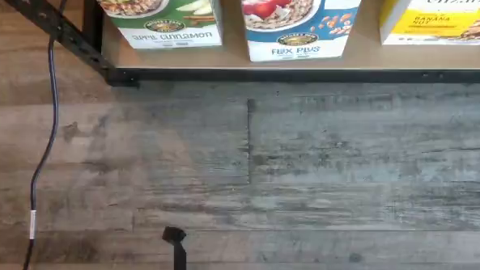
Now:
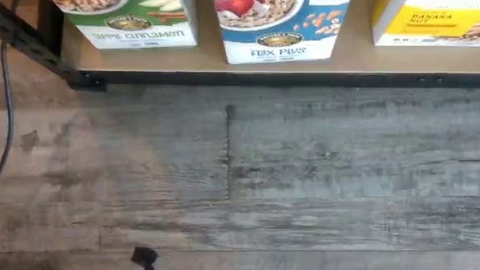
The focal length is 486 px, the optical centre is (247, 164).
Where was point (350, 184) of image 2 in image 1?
[360, 170]
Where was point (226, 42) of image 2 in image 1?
[250, 42]
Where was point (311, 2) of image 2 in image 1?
[326, 7]
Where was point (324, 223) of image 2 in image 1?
[337, 206]
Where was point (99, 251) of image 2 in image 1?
[133, 230]
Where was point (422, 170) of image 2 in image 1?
[425, 157]
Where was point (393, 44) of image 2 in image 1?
[399, 43]
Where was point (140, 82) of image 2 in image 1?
[170, 78]
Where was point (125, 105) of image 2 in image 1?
[155, 100]
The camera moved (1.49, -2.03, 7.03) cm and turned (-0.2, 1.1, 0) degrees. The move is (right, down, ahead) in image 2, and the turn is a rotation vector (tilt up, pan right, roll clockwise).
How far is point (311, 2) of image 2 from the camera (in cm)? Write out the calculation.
Match in image 1: (326, 7)
Lens distortion: small
With the camera's turn undone = (326, 7) rotated by (0.2, -1.1, 0) degrees = (317, 6)
Shift in x = 317 − 311 = 6 px, too small to triangulate
Depth ≈ 44.7 cm
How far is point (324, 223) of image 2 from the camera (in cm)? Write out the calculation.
Match in image 1: (337, 206)
Lens distortion: small
With the camera's turn undone = (337, 206) rotated by (0.2, -1.1, 0) degrees = (327, 204)
Shift in y = 204 − 223 = -19 px
Pixels from centre = 204 − 164 = 40 px
Depth = (focal length × move down − pixels from centre × move ahead) / shift = (486 × (-2.03) − 40 × 7.03) / (-19) = (-986.58 − 281.2) / (-19) = -1267.78 / (-19) = 66.7 cm
